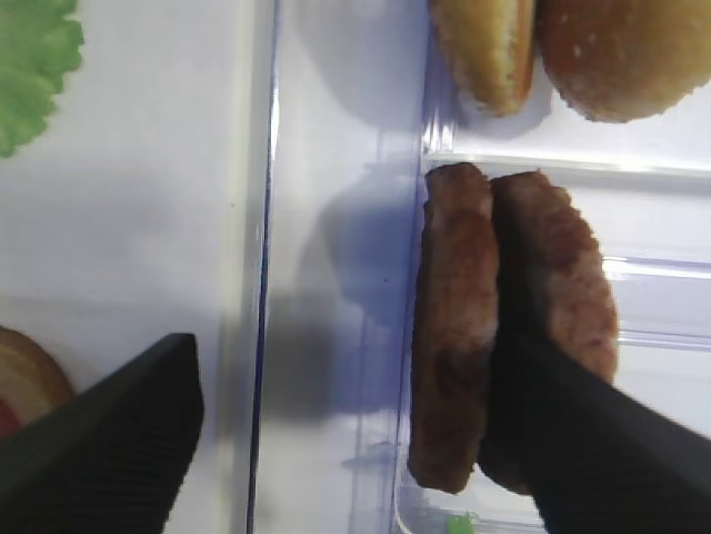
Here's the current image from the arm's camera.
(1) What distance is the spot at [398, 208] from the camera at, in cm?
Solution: 21
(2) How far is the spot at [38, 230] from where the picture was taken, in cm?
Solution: 22
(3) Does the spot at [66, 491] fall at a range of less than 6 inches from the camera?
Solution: yep
